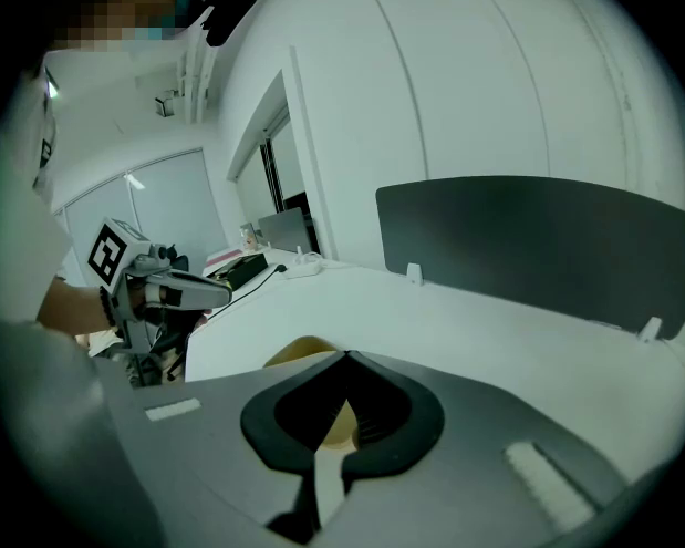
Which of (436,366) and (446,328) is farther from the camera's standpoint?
(446,328)

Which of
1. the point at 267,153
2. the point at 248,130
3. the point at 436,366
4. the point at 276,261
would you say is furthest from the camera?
the point at 267,153

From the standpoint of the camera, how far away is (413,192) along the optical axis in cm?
32.4

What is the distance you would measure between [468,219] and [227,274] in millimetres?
821

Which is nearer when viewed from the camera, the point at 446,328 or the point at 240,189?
the point at 446,328

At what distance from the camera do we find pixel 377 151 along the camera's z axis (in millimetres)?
444

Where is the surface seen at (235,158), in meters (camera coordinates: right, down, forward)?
(-1.203, -1.278, 1.454)

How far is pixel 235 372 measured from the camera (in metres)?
0.276

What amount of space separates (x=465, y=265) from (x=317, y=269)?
0.485m

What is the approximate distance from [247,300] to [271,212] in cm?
127.5

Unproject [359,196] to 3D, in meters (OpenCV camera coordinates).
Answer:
(0.061, -0.286, 0.579)

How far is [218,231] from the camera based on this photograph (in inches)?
84.13

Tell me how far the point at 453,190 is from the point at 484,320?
25.8cm

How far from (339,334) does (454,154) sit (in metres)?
0.503

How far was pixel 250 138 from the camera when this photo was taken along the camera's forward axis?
1.148 metres

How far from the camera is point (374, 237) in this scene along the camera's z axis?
24.03 inches

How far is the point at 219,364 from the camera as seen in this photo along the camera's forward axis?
296mm

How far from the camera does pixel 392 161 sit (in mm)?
430

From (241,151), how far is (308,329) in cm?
193.7

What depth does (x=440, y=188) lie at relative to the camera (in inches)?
10.94

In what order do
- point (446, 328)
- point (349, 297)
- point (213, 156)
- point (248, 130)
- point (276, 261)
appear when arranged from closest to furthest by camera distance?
1. point (446, 328)
2. point (349, 297)
3. point (276, 261)
4. point (248, 130)
5. point (213, 156)

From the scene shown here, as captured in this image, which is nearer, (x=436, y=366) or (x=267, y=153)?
(x=436, y=366)

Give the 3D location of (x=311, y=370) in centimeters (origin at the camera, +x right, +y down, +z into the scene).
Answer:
(-1.7, 5.4, 8.5)
